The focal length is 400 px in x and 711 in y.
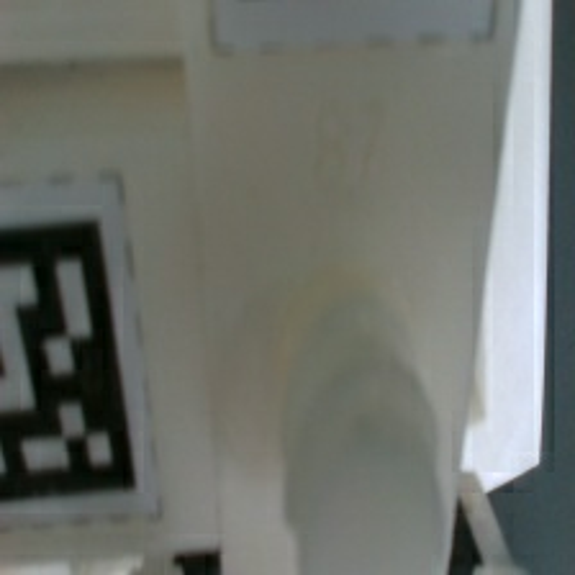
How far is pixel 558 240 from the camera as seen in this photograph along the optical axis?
0.157 metres

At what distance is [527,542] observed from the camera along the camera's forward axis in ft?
0.635

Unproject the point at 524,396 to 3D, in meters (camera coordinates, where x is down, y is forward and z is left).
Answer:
(0.022, 0.139, -0.079)

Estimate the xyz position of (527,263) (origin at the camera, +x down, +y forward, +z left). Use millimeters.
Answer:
(-3, 126, -73)

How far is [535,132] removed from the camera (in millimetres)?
115

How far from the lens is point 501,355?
13.4cm

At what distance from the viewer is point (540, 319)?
0.131 metres

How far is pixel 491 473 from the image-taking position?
0.146m

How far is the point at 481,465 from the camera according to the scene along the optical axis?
145 mm

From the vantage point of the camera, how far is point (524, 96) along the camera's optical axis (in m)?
0.112

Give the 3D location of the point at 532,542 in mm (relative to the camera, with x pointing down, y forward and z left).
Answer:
(70, 194, -115)

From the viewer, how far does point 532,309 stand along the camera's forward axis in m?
0.130
